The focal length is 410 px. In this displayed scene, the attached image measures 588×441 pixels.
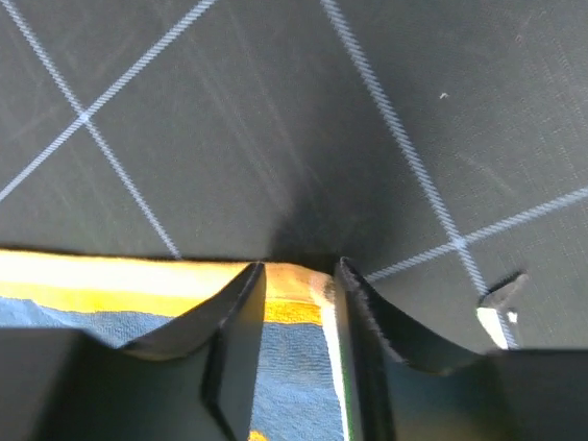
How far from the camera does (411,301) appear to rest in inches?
5.78

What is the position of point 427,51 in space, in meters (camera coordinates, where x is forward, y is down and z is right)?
(0.119, -0.049, 0.039)

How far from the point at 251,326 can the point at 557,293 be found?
0.10 metres

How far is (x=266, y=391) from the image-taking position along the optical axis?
186mm

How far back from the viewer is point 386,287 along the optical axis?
14.8 cm

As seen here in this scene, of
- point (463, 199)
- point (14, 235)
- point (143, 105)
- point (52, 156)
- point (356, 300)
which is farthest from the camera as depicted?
point (14, 235)

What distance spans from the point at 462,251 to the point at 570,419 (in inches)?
4.38

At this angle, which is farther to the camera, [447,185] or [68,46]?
[68,46]

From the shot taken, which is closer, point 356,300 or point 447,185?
point 356,300

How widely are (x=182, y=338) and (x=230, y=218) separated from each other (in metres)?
0.08

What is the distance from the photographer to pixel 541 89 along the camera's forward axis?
0.368ft

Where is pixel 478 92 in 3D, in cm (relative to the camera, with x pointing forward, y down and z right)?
(11.8, -3.8, 5.4)

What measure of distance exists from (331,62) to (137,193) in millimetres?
96

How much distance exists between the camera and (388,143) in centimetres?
13.1

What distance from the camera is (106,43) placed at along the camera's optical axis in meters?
0.15

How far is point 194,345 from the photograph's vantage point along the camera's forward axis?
76mm

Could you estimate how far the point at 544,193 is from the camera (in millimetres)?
121

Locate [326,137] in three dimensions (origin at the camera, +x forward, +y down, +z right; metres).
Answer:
(0.137, -0.028, 0.011)

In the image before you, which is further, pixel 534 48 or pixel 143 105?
pixel 143 105

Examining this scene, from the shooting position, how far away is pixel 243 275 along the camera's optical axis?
0.422 feet

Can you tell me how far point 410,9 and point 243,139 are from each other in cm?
6.8

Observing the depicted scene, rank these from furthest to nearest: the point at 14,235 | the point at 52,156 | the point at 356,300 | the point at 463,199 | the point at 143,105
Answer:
1. the point at 14,235
2. the point at 52,156
3. the point at 143,105
4. the point at 463,199
5. the point at 356,300

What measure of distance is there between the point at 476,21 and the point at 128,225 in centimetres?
15.1
